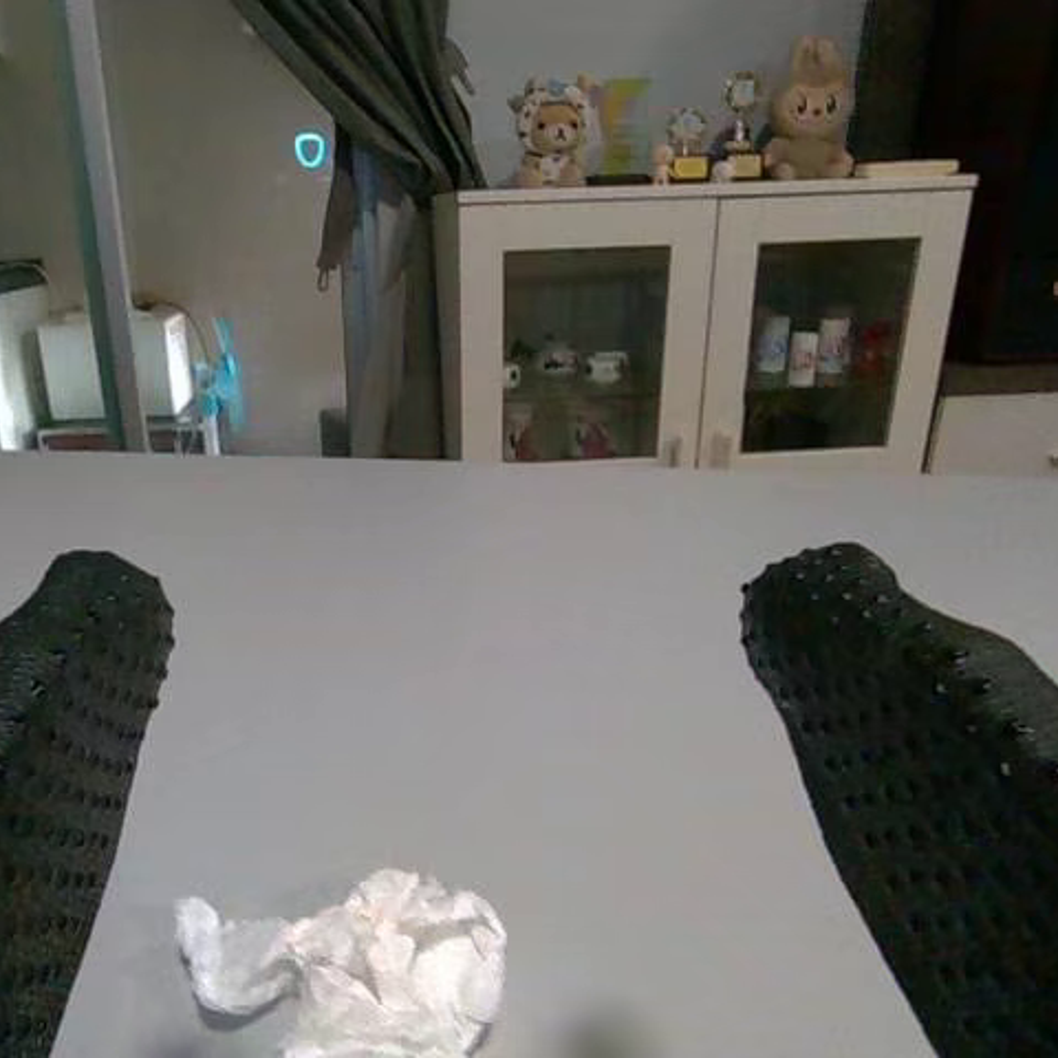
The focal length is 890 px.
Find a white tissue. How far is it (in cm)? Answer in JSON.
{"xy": [393, 970], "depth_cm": 19.2}
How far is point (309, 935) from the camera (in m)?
0.194
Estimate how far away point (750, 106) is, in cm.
135.5
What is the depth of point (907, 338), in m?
1.207
